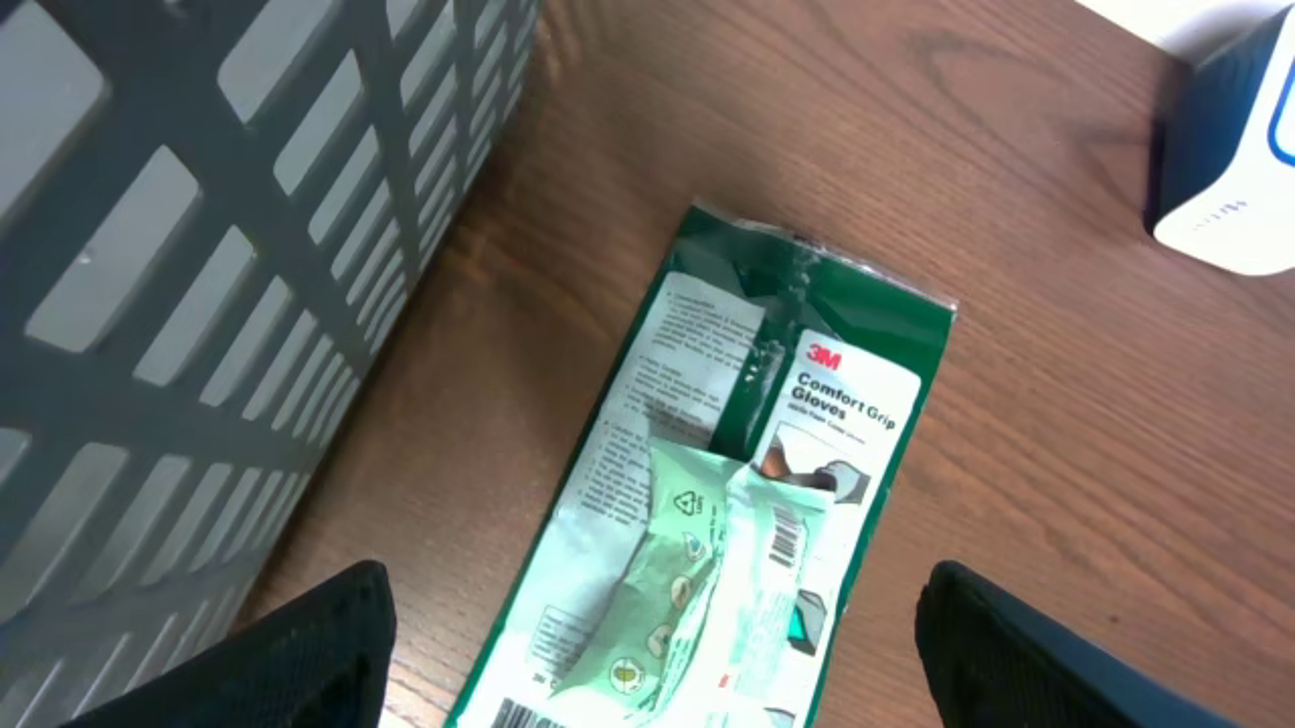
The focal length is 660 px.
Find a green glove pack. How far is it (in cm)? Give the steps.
Pixel: (765, 391)
Edges: (573, 457), (853, 580)
Span in the image = sqrt((853 - 573)**2 + (580 - 457)**2) = 306 px
Real span ~ 13.3 cm
Distance from the camera = focal length * real span / span in the image = 660 * 13.3 / 306 = 28.7 cm
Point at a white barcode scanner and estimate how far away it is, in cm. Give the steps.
Pixel: (1225, 223)
Edges: (1224, 49), (1224, 267)
Span in the image = 267 - 49 = 218 px
Real span ~ 12.7 cm
Distance from the camera = focal length * real span / span in the image = 660 * 12.7 / 218 = 38.4 cm
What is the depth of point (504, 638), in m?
0.260
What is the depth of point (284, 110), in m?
0.096
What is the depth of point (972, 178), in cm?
37.4
